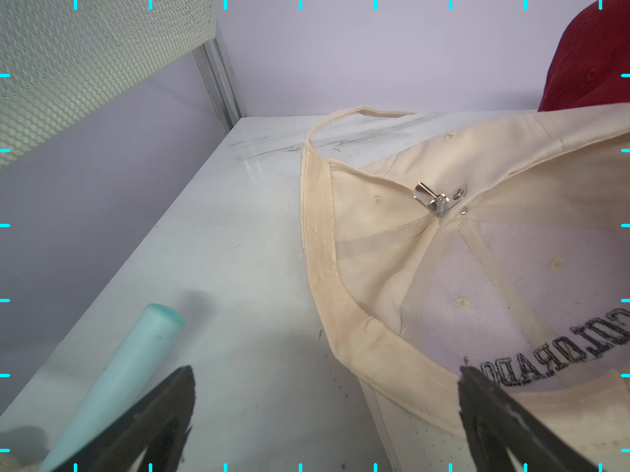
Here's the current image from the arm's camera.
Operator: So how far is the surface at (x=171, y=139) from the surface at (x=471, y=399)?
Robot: Approximately 39.1 centimeters
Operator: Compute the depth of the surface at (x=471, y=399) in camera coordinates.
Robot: Approximately 8.8 centimeters
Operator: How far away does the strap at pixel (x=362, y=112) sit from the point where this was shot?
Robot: Approximately 38.3 centimeters
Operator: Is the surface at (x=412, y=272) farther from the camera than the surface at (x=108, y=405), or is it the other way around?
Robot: The surface at (x=412, y=272)
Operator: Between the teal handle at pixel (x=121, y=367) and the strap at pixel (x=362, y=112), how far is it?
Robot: Approximately 37.6 centimeters
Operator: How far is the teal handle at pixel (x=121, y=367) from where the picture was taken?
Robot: Approximately 15.3 centimeters
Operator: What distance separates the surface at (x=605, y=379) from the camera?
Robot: Approximately 11.2 centimeters
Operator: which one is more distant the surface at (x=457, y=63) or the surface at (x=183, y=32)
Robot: The surface at (x=457, y=63)
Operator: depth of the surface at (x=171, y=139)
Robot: Approximately 34.9 centimeters
